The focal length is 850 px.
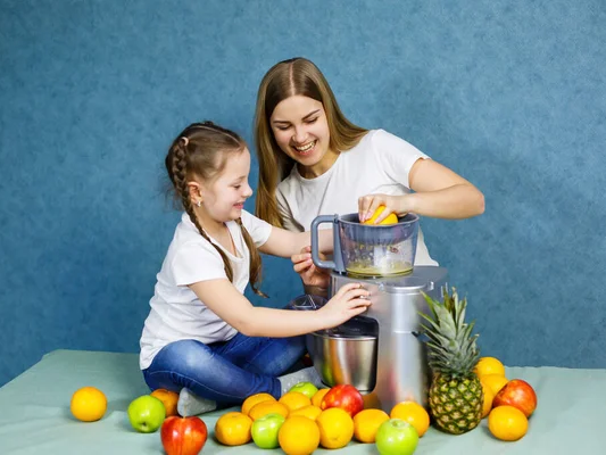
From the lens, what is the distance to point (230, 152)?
6.20 ft

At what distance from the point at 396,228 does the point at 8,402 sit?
101 centimetres

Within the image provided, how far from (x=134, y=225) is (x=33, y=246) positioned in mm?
357

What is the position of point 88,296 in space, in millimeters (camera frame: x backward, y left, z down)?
(-2812, 710, 227)

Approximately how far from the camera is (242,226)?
207 centimetres

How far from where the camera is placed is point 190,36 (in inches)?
103

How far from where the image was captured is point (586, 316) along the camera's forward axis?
2.59 metres

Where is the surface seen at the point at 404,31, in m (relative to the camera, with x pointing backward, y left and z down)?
(-2.52, -0.30, -0.58)

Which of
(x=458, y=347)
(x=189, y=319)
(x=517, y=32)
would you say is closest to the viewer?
(x=458, y=347)

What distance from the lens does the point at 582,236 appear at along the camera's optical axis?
255cm

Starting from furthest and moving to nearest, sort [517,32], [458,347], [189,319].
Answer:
1. [517,32]
2. [189,319]
3. [458,347]

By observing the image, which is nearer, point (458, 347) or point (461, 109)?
point (458, 347)

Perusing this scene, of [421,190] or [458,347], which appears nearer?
[458,347]

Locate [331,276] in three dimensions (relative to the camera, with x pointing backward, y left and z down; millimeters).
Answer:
(-1883, -63, 110)

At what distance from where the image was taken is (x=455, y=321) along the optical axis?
1714mm

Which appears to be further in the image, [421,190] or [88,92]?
[88,92]

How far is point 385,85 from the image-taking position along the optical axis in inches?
101

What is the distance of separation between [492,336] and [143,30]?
1445mm

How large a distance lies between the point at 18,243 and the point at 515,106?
5.42 ft

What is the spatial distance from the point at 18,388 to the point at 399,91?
1359mm

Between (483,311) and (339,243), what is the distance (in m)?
0.95

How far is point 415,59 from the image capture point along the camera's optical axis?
99.5 inches

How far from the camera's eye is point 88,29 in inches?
105
